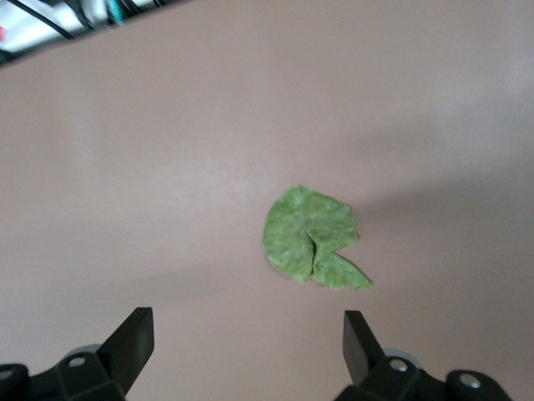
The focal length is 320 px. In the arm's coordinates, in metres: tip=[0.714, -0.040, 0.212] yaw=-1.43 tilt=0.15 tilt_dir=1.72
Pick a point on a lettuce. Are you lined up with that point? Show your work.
Lettuce: at (309, 239)
Going straight down, the gripper lands at: (288, 242)
Gap right in the picture ≈ 0.025 m
Gap up in the picture ≈ 0.004 m
Picture right, in the arm's axes = (cos(yaw), sin(yaw)) = (cos(-1.43), sin(-1.43)) = (0.140, -0.990)
Picture up, in the arm's axes = (-sin(yaw), cos(yaw)) = (0.990, 0.140)
Move = gap right · picture right + gap up · picture up = 0.025 · (0.140, -0.990) + 0.004 · (0.990, 0.140) = (0.007, -0.024) m
Target = tip + move = (0.714, -0.040) + (0.007, -0.024) = (0.721, -0.064) m
Length of the move = √(0.007² + (-0.024)²) = 0.025 m
Lined up (within 0.02 m)? 0.025 ≥ 0.02, so no
